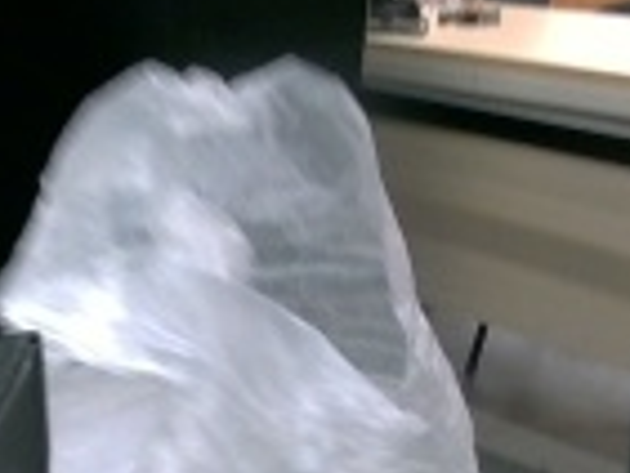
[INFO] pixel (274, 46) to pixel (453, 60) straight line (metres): 0.38
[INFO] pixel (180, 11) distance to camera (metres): 1.54
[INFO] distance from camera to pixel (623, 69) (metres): 1.61
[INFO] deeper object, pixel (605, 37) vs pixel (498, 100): pixel (605, 37)
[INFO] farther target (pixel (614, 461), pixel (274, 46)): pixel (614, 461)
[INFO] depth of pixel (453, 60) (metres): 1.77
